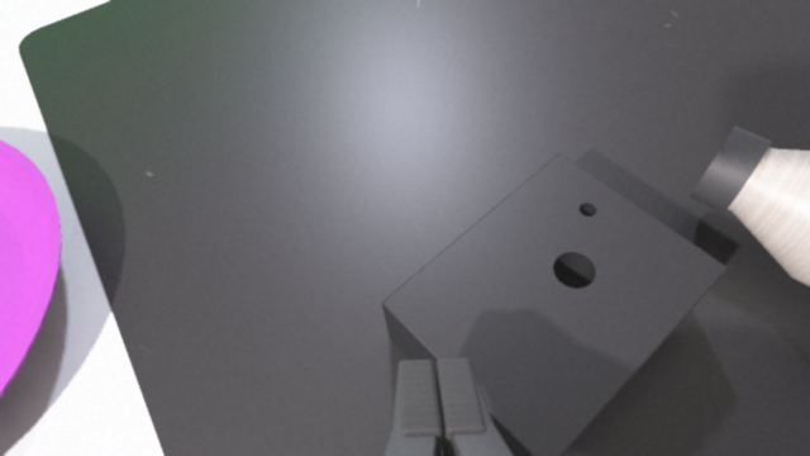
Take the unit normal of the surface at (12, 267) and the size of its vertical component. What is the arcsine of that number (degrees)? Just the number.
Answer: 90
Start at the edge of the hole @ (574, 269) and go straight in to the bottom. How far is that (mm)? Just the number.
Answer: 16
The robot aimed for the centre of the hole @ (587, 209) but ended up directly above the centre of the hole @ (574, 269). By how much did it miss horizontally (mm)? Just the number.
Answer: 25
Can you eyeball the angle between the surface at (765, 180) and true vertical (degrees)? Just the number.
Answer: 47
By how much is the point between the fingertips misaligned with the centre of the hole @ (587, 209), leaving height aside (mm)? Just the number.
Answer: 87
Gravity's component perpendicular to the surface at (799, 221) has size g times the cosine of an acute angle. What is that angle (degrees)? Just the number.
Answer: 64
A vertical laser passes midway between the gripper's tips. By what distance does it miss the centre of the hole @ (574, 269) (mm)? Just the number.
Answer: 64
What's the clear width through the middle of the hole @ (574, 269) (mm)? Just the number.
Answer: 14
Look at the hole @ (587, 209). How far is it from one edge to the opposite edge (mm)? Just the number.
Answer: 6
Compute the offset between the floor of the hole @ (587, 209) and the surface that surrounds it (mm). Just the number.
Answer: 5
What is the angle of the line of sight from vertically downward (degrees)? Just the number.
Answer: 33
